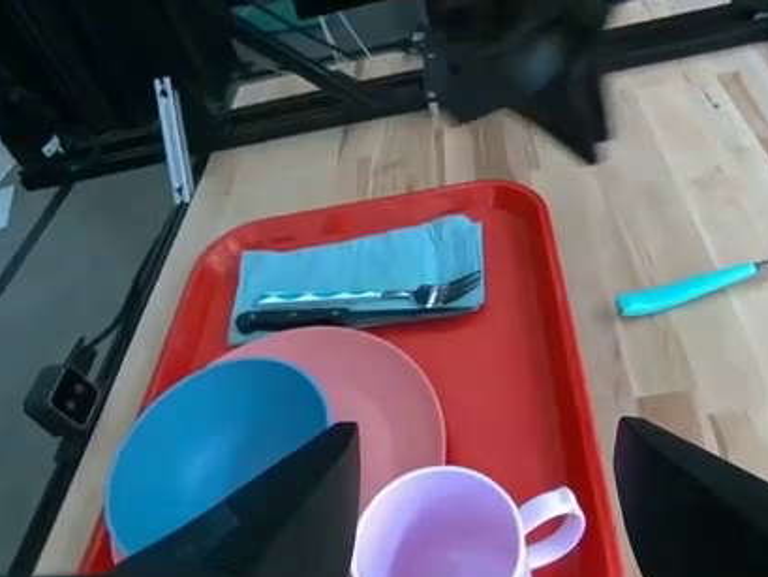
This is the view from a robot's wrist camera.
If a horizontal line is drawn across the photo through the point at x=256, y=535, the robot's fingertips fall above it.
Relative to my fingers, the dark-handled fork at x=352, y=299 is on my left.
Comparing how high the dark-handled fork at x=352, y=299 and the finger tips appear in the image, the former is higher.
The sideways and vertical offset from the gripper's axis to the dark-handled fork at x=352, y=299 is 8.0 centimetres left and 10.2 centimetres down.
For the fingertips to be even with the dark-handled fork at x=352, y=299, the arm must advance 42.3 centimetres.
